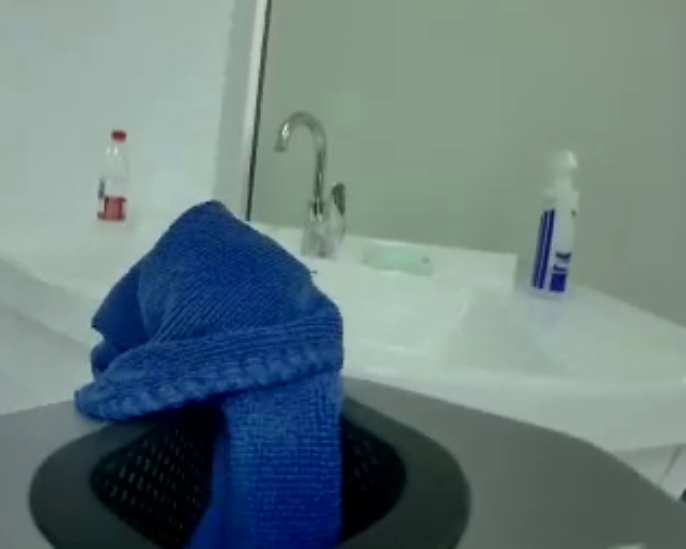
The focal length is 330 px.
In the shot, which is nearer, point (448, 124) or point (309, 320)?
point (309, 320)

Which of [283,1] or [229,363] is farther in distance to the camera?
[283,1]

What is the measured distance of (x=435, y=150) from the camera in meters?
0.805

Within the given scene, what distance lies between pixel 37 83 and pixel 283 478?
137.7 cm

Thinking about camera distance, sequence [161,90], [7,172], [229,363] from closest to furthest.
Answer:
[229,363] < [161,90] < [7,172]

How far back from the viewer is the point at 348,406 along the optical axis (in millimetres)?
88

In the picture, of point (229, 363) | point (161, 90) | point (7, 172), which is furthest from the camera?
point (7, 172)

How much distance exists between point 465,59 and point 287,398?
0.940 metres

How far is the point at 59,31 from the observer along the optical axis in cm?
64.2

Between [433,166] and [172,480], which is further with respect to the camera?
[433,166]

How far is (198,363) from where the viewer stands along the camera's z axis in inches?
2.85

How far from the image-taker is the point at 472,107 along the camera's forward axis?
0.771 meters

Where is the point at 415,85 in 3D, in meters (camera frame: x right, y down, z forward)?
(0.208, -0.471, 0.769)

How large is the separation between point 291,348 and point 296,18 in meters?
0.995

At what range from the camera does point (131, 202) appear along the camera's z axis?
734mm

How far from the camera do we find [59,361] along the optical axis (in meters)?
0.276

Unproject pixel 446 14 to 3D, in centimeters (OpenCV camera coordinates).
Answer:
(31.6, -66.4, 71.5)

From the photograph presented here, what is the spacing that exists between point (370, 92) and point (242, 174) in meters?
0.413

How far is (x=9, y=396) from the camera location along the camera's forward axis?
12.16 inches

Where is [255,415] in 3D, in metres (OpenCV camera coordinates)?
(-0.019, 0.034, 0.074)

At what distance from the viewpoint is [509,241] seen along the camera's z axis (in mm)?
840

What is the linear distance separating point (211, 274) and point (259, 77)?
35.89 inches
